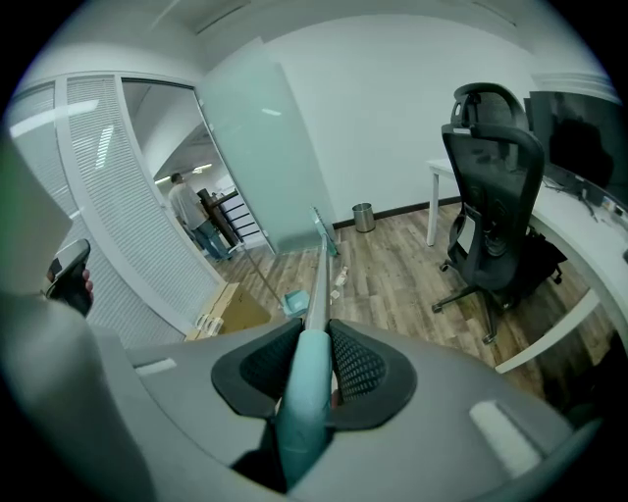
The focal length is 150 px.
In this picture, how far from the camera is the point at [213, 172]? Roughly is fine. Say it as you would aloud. eight feet
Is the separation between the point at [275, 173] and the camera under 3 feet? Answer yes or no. no
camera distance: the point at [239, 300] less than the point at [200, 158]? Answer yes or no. yes
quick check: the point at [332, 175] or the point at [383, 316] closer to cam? the point at [383, 316]
